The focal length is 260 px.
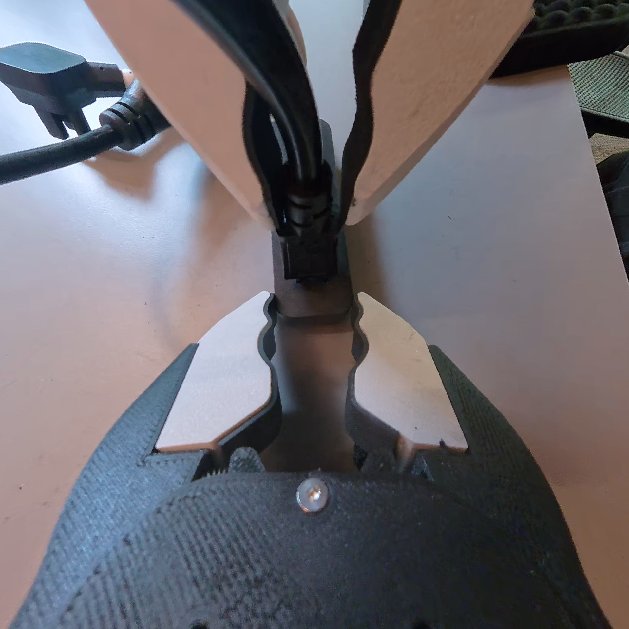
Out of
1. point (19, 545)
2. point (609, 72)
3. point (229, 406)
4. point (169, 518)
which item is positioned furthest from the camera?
point (609, 72)

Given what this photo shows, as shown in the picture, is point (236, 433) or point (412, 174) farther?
point (412, 174)

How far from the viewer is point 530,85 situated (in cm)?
20.0

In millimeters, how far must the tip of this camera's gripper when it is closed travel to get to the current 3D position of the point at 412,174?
112

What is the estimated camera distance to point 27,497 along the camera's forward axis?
121 mm

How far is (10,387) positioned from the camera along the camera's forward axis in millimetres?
133

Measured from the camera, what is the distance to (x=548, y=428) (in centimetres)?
13.9

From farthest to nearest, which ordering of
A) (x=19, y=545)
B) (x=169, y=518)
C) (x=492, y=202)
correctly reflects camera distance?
1. (x=492, y=202)
2. (x=19, y=545)
3. (x=169, y=518)

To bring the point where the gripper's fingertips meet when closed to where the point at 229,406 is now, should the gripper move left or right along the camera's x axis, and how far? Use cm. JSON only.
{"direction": "left", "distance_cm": 2.2}

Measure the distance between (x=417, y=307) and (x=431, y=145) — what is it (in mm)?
103

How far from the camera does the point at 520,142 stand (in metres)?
0.186

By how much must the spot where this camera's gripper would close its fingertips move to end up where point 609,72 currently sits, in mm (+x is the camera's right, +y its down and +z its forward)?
(309, -244, 132)

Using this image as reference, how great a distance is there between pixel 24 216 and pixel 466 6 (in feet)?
0.747

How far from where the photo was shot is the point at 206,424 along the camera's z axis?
0.066 metres

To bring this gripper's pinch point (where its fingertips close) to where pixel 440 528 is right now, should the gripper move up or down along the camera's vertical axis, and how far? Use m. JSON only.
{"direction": "down", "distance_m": 0.046}

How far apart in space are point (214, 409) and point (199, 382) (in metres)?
0.012

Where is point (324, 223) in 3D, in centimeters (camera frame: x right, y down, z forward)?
(0.3, -2.9, 8.4)

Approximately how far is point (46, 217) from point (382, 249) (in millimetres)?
202

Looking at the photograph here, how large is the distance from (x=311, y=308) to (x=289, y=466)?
3.08 inches

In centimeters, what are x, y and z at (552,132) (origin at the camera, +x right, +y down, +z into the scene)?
(17.1, -13.1, 19.0)

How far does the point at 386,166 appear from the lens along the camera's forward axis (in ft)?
0.207

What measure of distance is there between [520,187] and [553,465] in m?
0.168

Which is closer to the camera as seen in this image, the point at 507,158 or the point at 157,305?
the point at 157,305

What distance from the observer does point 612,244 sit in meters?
0.168

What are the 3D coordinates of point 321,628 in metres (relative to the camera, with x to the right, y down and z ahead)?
(0.001, 0.043, 0.036)

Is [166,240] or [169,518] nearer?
[169,518]

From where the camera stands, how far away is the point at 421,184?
17.4cm
